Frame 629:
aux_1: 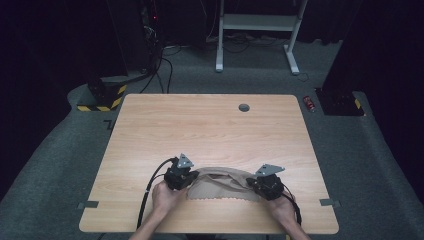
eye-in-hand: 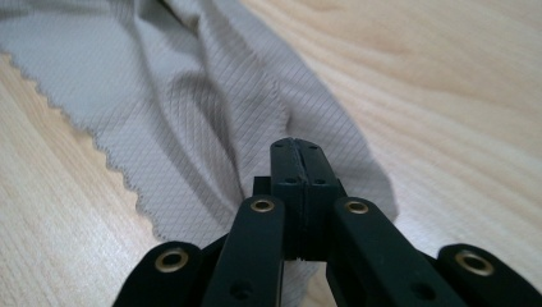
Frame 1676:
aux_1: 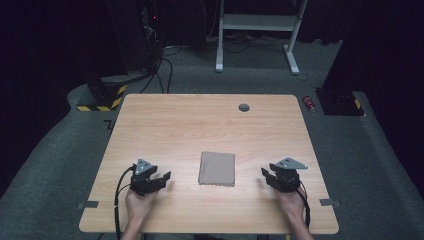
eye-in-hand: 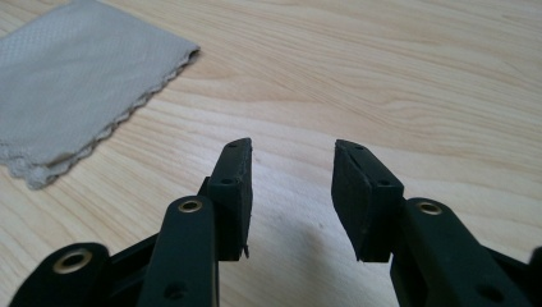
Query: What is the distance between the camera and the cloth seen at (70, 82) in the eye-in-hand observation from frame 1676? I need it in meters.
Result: 0.180 meters.
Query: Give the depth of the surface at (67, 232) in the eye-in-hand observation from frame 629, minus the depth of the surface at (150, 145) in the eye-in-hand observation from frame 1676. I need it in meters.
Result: -0.037 meters.
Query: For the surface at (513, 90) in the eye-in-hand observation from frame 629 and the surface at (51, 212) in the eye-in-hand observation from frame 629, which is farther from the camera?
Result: The surface at (513, 90) in the eye-in-hand observation from frame 629.
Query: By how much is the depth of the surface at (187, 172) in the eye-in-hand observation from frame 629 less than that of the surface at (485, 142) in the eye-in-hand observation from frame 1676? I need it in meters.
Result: 0.026 meters.
